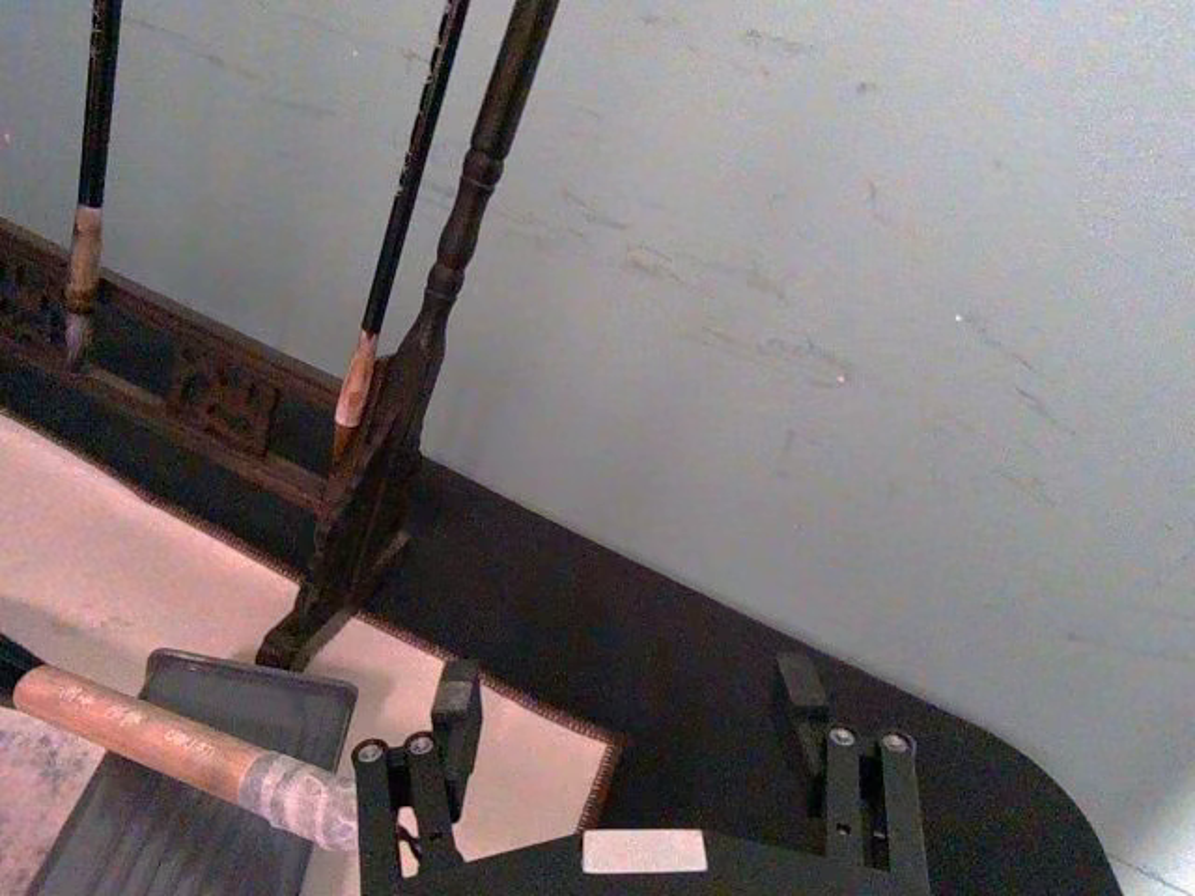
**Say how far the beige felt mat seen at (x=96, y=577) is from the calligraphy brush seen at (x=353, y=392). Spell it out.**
fourteen centimetres

